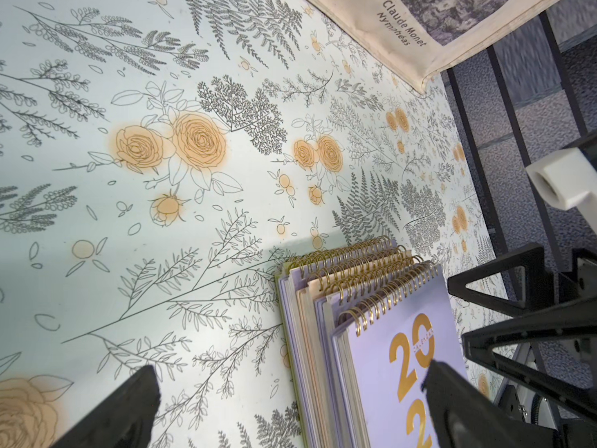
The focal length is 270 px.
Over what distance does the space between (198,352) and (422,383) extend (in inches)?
6.27

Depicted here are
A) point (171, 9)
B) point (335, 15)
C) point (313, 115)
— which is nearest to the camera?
point (171, 9)

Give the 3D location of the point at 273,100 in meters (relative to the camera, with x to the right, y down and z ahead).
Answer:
(-0.024, -0.109, 0.258)

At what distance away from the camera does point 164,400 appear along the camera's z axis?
15.1 centimetres

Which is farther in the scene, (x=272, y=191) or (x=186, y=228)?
(x=272, y=191)

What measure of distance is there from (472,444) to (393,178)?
34.1cm

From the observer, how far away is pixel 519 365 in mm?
163

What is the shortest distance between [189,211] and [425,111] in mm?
506

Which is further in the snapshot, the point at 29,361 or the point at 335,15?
the point at 335,15

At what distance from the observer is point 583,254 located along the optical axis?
21.7 centimetres

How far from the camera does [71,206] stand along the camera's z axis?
0.458 ft

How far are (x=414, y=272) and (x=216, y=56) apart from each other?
23.5cm

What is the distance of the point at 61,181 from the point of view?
13.9 centimetres

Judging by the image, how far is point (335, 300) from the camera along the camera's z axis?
0.584 feet

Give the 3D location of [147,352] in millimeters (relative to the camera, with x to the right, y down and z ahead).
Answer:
(-83, 66, 150)

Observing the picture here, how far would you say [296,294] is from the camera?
19.1 centimetres

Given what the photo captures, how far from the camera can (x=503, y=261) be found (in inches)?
9.64

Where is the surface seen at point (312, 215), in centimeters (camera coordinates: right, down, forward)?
(1.3, -0.8, 26.1)

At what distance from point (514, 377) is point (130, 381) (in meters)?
0.196

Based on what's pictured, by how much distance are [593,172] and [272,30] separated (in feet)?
0.908

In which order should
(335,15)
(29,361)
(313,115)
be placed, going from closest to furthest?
(29,361)
(313,115)
(335,15)

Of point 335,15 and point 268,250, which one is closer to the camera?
point 268,250

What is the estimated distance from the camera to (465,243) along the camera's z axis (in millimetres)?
517
